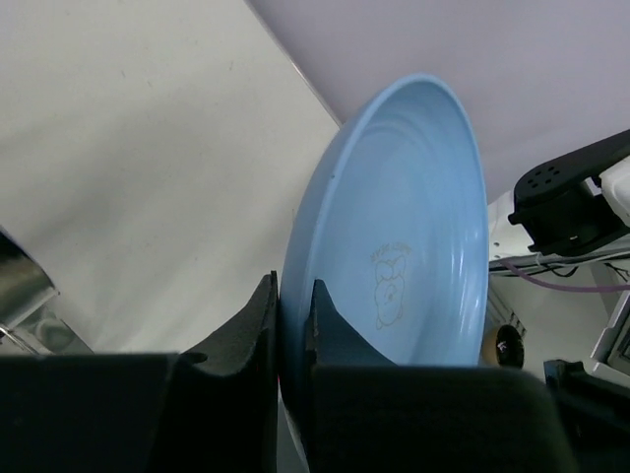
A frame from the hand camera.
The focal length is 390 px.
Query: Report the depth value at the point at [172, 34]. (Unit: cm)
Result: Roughly 60.8 cm from the viewpoint.
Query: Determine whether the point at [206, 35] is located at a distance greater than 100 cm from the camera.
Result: Nope
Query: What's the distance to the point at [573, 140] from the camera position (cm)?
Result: 60.1 cm from the camera.
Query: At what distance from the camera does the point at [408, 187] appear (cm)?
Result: About 19.5 cm from the camera.
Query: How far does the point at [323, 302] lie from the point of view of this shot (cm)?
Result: Depth: 11.4 cm.
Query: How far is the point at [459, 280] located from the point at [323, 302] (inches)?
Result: Estimated: 6.1 in.
